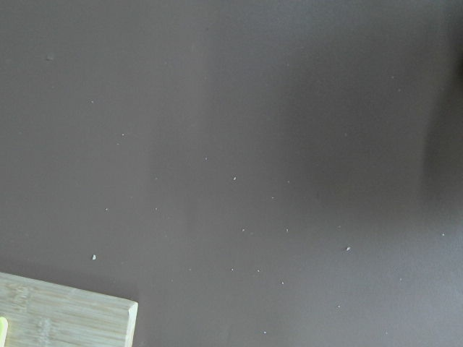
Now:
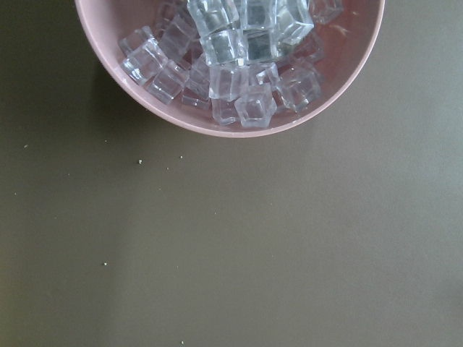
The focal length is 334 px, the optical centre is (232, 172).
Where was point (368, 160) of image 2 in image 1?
out of view
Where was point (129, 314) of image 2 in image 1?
out of view
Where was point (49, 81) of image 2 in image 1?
[369, 169]
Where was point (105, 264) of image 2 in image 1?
out of view
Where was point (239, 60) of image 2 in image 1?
out of view
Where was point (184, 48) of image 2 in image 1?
out of view
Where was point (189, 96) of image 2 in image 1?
out of view
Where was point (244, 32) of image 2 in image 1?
out of view
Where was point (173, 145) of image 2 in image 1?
out of view
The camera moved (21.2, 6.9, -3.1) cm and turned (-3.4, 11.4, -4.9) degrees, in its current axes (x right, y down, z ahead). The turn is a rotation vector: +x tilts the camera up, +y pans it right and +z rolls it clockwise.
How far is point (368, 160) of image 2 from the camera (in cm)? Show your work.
Match in image 1: out of view, so can't triangulate
Depth by eye ≈ 33.3 cm
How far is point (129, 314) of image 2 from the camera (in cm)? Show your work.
Match in image 1: out of view, so can't triangulate
Depth by eye ≈ 31.6 cm
